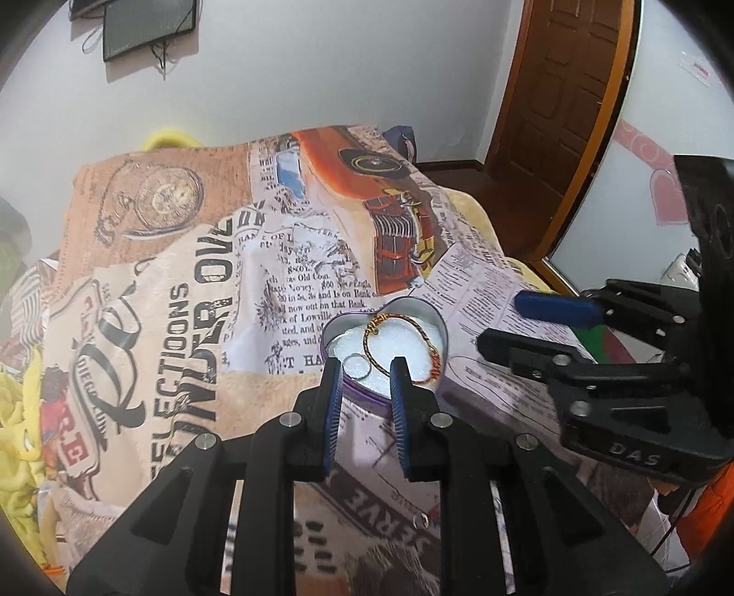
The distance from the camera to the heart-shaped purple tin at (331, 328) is 8.6 in.
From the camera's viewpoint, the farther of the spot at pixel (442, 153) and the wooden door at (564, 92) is the spot at pixel (442, 153).
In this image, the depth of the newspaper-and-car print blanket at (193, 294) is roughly 9.1 in.
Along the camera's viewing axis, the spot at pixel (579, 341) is 9.9 in out.
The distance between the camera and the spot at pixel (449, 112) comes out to 58.7 in.
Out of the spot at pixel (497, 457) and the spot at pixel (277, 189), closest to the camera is the spot at pixel (497, 457).
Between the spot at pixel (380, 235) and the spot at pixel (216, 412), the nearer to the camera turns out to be the spot at pixel (216, 412).
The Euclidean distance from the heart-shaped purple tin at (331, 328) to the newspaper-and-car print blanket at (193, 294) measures 5.6 in.
